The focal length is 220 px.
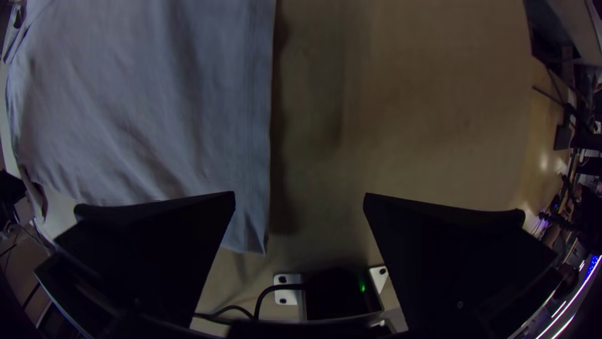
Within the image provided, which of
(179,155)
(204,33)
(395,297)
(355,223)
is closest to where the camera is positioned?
(204,33)

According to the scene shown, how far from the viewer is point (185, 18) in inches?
4.54

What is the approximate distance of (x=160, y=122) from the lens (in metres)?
0.13

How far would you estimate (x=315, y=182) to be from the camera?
0.498 feet

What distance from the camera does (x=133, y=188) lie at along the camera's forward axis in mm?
145

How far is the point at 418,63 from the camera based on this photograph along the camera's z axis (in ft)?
0.44

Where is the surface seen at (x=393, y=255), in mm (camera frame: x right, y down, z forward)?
(40, 48, 77)

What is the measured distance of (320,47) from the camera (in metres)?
0.13

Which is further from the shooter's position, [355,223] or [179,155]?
[355,223]

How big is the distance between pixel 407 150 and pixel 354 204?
0.190 feet

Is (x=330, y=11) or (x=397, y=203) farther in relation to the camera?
(x=330, y=11)

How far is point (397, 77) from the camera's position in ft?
0.44

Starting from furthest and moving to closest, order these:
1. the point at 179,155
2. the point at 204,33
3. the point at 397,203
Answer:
the point at 179,155, the point at 204,33, the point at 397,203

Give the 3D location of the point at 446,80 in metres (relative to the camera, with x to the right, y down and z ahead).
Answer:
(0.115, -0.049, 0.137)

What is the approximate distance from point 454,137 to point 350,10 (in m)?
0.13

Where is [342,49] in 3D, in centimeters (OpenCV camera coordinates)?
(2.8, -6.1, 12.9)

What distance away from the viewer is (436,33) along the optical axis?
0.415 ft

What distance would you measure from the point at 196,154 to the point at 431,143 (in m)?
0.18

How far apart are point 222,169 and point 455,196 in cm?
20.9

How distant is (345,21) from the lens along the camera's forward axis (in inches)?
4.88

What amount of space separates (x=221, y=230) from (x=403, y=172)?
135 millimetres

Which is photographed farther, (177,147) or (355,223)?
(355,223)

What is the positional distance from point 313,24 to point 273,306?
26.8cm
